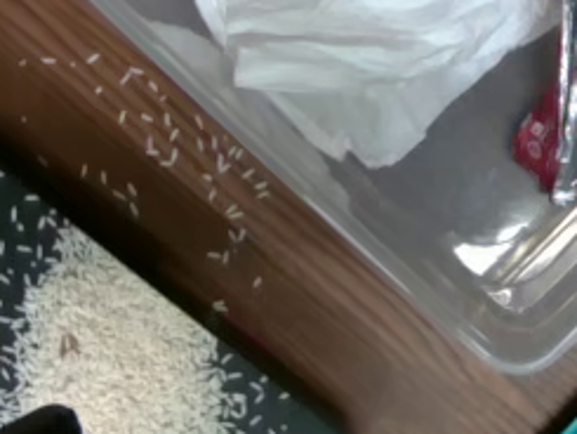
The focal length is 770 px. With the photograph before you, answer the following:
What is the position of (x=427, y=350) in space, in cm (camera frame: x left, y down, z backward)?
(-6.9, 6.5, -37.2)

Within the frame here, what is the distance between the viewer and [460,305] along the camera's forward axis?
1.198 ft

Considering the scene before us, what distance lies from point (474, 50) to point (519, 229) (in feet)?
0.30

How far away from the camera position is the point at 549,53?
0.34m

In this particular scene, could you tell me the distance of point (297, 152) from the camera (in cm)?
34.6

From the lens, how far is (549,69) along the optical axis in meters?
0.34

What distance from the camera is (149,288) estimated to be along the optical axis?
0.38 m

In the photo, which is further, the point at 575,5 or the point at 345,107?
the point at 345,107

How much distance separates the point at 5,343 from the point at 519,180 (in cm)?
25.6

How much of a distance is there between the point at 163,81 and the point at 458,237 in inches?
6.21

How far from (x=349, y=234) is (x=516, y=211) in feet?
0.40

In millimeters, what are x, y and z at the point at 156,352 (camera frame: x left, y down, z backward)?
(59, 64, -389)

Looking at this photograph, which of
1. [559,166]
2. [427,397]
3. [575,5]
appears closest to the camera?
[575,5]

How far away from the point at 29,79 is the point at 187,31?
0.08 meters

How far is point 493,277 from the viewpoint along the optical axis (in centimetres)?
36.2

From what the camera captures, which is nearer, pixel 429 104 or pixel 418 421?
pixel 429 104

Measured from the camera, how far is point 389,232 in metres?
0.37

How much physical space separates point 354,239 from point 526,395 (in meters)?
0.16

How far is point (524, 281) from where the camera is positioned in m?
0.36

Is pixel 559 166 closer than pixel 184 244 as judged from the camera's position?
Yes

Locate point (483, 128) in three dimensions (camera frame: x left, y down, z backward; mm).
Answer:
(-93, -42, -353)

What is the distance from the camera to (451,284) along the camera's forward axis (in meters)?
0.36

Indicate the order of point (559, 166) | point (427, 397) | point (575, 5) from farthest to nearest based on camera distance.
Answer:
point (427, 397)
point (559, 166)
point (575, 5)
